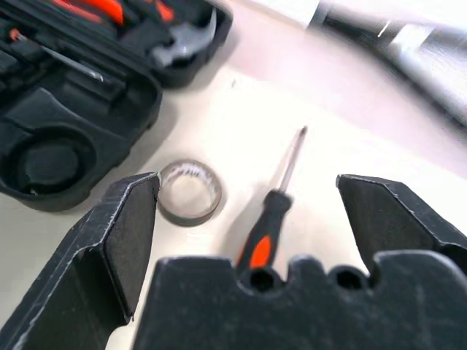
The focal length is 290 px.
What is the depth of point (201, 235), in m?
0.205
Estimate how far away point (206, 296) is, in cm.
4.9
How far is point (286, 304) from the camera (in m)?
0.047
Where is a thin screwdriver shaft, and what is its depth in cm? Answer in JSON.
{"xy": [59, 55], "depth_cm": 23.6}
